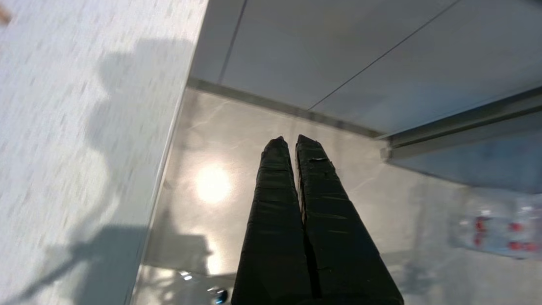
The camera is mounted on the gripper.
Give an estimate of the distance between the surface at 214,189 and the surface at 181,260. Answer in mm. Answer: about 254 millimeters
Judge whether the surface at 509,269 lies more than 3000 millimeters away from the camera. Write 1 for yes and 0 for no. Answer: 0
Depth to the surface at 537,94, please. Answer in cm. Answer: about 74.4 centimeters
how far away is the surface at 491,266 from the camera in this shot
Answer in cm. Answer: about 134.1 centimeters
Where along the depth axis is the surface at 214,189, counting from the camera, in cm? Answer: about 107.2 centimeters
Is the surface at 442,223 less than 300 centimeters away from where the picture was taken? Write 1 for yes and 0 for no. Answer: 1
